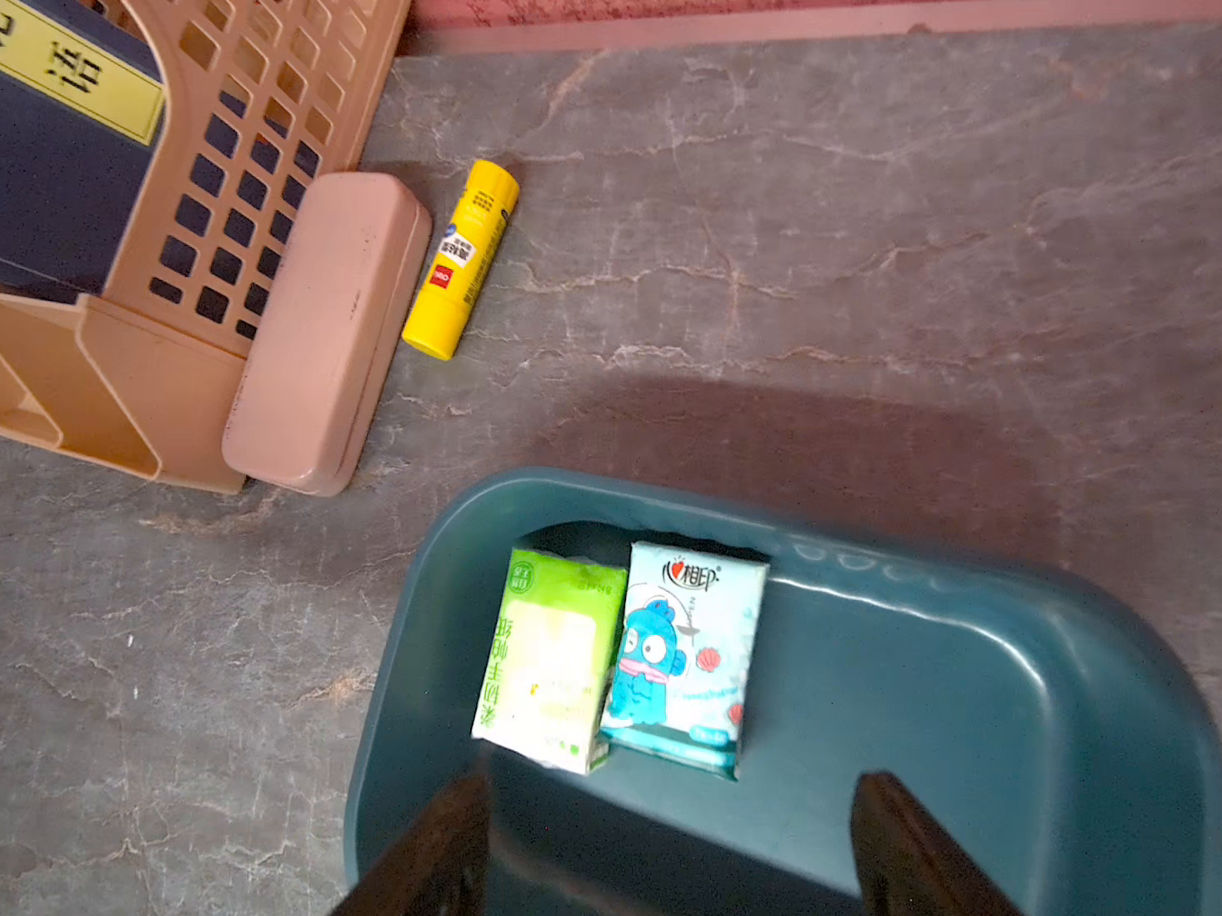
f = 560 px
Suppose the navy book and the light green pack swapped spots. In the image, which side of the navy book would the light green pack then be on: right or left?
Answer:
left
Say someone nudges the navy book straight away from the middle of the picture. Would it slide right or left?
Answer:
left
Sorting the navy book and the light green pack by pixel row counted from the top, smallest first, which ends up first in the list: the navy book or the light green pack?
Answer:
the navy book
